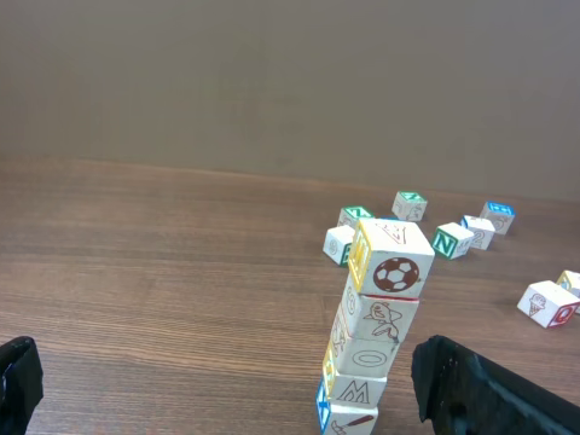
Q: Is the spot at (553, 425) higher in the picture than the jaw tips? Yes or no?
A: no
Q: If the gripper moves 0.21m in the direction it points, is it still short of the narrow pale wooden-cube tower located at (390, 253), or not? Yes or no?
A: no
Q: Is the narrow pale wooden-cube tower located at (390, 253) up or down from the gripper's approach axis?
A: down
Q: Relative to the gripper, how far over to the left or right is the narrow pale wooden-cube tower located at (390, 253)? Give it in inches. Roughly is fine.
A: right by 3in
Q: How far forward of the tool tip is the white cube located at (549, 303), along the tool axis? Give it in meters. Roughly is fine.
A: 0.22m
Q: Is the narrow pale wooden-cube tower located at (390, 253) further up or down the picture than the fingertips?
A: up
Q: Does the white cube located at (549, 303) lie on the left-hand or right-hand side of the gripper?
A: right
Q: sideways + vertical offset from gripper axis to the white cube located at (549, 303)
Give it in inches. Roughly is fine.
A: right by 11in; down by 6in
